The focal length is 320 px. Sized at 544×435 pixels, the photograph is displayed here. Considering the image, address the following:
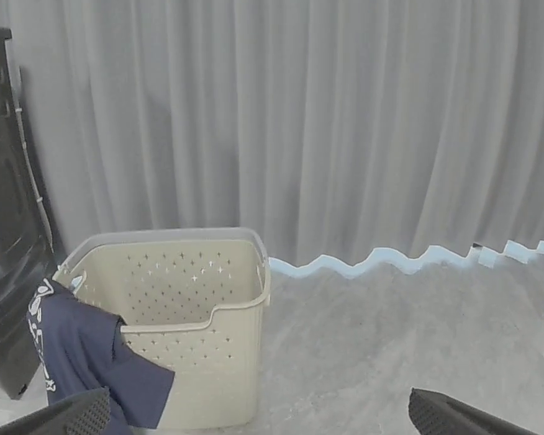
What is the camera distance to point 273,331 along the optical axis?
87.1 centimetres

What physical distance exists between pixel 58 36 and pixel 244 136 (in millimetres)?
639

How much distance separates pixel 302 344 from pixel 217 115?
0.684 meters

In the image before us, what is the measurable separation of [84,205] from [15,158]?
34.2 centimetres

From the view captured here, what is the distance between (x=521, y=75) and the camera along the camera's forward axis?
909 mm

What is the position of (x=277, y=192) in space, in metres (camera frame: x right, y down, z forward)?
(0.017, -0.077, 1.000)

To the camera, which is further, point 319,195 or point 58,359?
point 319,195

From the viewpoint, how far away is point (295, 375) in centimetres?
73.2

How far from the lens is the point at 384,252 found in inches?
48.75

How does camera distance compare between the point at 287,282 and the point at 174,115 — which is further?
the point at 287,282

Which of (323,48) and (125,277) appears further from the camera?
(323,48)

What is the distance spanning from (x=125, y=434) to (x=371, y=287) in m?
0.858

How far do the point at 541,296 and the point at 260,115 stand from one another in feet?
3.870

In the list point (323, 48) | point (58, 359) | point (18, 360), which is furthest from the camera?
point (323, 48)

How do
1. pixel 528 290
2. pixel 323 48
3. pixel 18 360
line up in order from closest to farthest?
pixel 18 360 < pixel 323 48 < pixel 528 290

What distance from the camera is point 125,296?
2.288ft

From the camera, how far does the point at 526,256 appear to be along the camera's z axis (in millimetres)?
1222

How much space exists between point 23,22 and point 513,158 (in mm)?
1660

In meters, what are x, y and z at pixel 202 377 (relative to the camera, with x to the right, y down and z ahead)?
(-0.119, 0.277, 0.511)

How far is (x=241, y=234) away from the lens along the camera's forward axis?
66.6cm

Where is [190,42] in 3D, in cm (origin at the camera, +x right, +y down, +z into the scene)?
(-21.4, -47.8, 79.8)

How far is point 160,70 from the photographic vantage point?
82.5 cm

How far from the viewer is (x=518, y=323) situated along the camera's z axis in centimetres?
86.1
